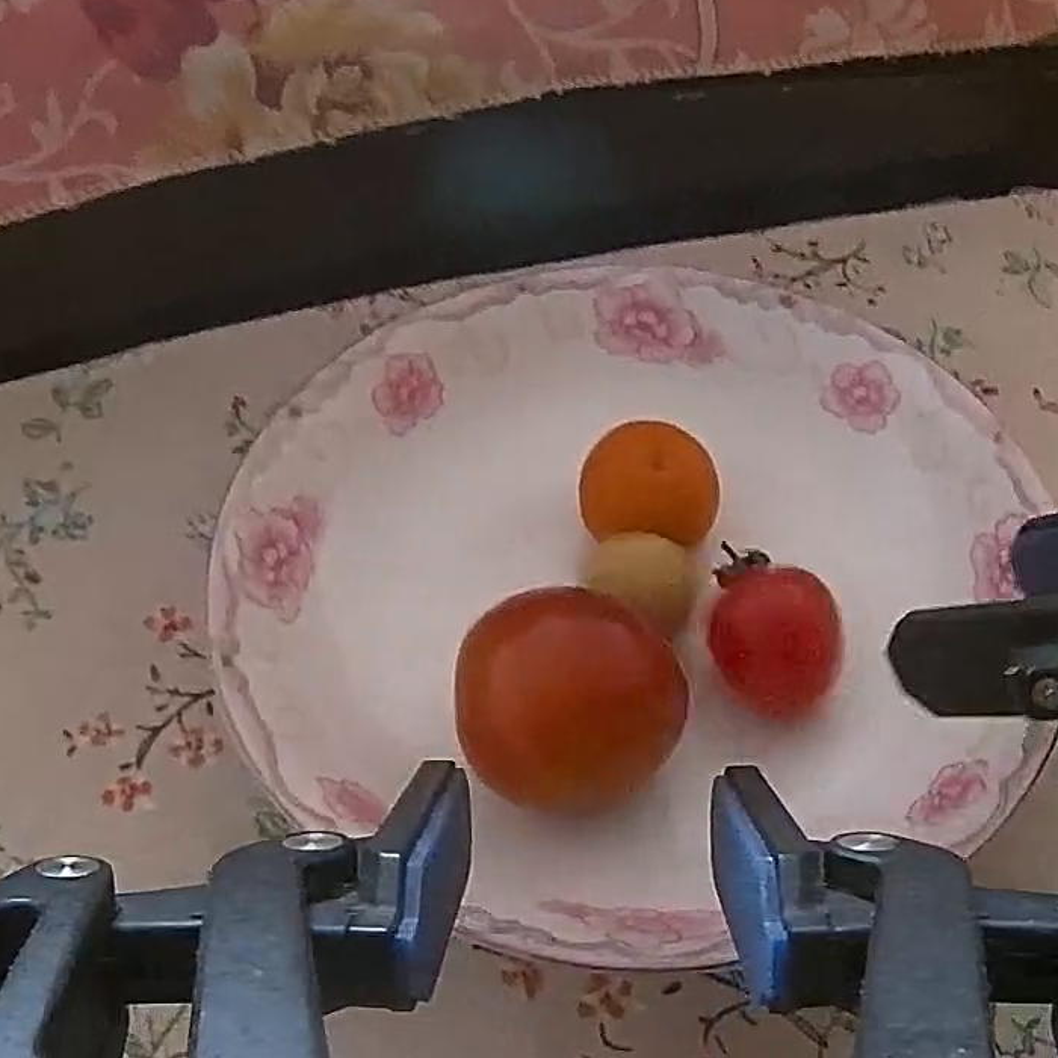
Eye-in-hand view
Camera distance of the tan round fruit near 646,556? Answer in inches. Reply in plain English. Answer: The tan round fruit near 646,556 is at a depth of 9.7 in.
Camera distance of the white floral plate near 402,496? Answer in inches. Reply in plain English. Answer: The white floral plate near 402,496 is at a depth of 10.5 in.
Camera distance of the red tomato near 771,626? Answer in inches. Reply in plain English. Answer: The red tomato near 771,626 is at a depth of 8.6 in.
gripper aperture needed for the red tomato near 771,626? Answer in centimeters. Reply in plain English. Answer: Side to side, the width of the red tomato near 771,626 is about 2.7 cm.
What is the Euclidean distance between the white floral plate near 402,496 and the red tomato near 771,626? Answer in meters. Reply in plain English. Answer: The 3D distance between the white floral plate near 402,496 and the red tomato near 771,626 comes to 0.097 m.
